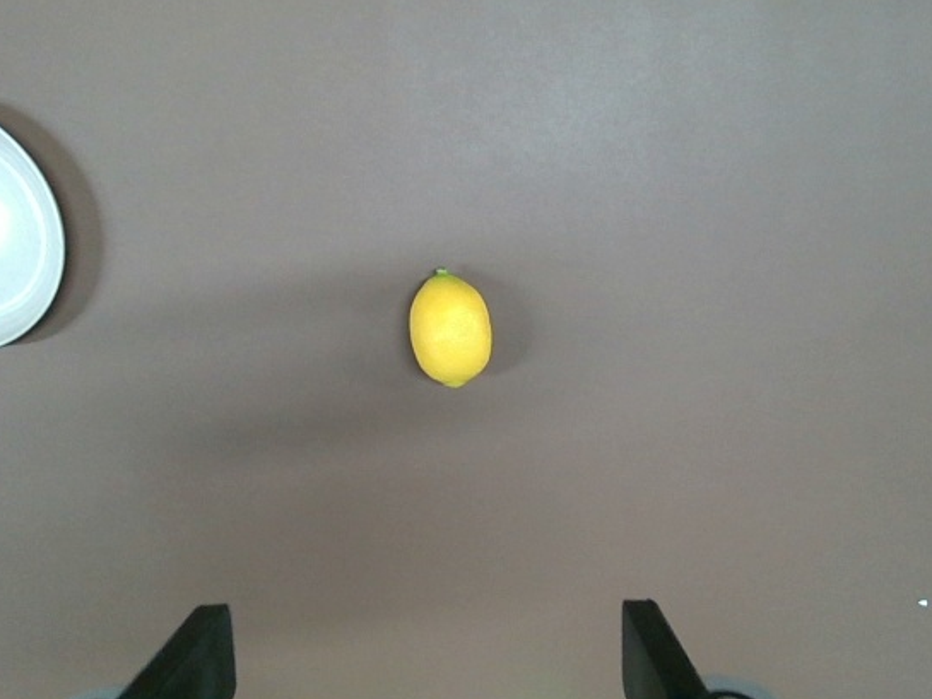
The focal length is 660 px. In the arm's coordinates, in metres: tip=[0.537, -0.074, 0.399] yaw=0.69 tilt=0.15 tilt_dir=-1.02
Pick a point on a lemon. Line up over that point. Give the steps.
Lemon: pixel (448, 330)
Going straight down, the gripper lands at: (462, 330)
Gap right in the picture ≈ -0.010 m
Gap up in the picture ≈ 0.000 m
Picture right, in the arm's axes = (cos(yaw), sin(yaw)) = (cos(0.69), sin(0.69)) = (0.771, 0.637)
Picture up, in the arm's axes = (-sin(yaw), cos(yaw)) = (-0.637, 0.771)
Move = gap right × picture right + gap up × picture up = -0.010 × (0.771, 0.637) + 0.000 × (-0.637, 0.771) = (-0.008, -0.006) m
New position = tip + move = (0.537, -0.074) + (-0.008, -0.006) = (0.529, -0.080) m
Distance to move = √((-0.008)² + (-0.006)²) = 0.010 m
Already lined up (within 0.02 m)? 0.010 < 0.02, so yes
